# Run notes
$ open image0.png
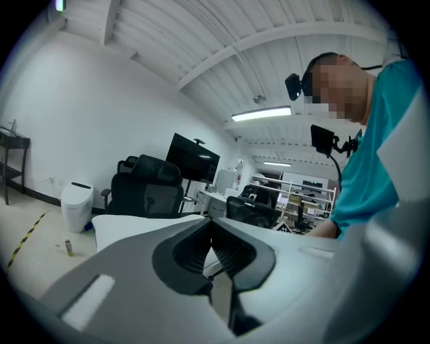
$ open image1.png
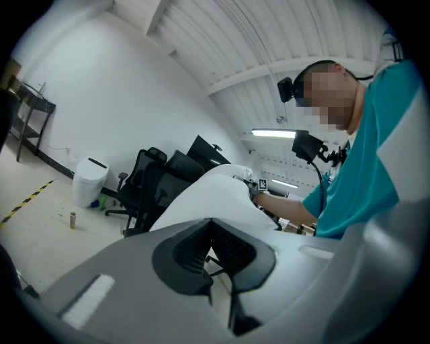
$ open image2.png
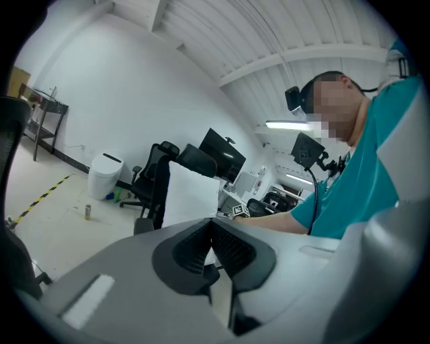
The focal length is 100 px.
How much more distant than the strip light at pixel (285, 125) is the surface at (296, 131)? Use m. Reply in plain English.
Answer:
0.28 metres behind.
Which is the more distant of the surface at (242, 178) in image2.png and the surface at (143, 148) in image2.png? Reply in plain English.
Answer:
The surface at (242, 178) in image2.png, I'd say.
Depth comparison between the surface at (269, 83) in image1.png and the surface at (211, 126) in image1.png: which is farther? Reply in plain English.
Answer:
The surface at (211, 126) in image1.png is farther.
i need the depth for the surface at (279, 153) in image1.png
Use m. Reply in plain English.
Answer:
About 2.84 metres from the camera.
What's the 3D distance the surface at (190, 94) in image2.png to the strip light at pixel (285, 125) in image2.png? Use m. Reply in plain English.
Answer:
I'd say 1.85 metres.
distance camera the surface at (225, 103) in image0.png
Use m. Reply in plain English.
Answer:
I'd say 2.09 metres.
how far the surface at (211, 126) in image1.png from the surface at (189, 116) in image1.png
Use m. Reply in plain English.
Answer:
Close to 0.59 metres.
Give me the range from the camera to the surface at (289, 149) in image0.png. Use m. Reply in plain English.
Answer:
Maybe 2.85 metres.
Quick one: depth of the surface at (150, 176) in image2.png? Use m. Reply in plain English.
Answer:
Somewhere near 1.37 metres.
